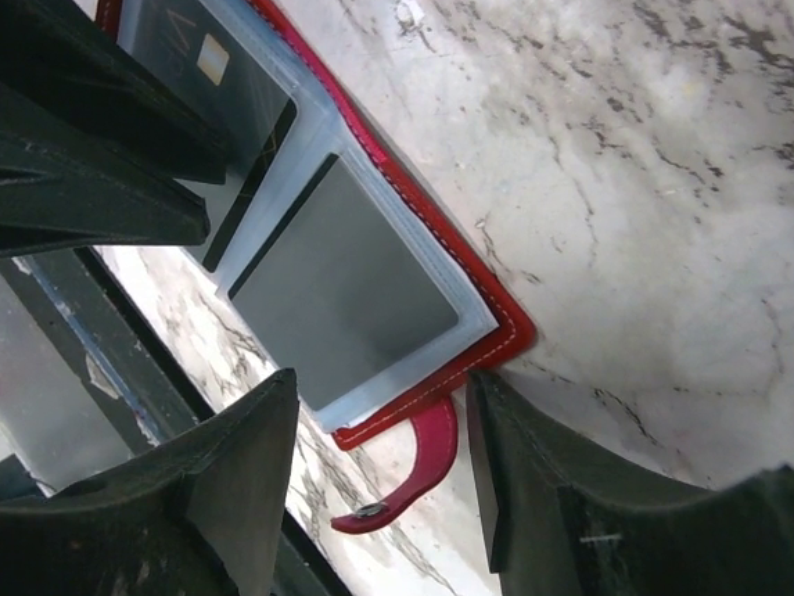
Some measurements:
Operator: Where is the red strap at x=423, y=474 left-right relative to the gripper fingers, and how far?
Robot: Roughly 1.1 cm right for the red strap at x=423, y=474.
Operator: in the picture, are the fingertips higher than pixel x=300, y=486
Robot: Yes.
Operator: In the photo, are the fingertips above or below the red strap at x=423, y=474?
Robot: In the photo, the fingertips are above the red strap at x=423, y=474.
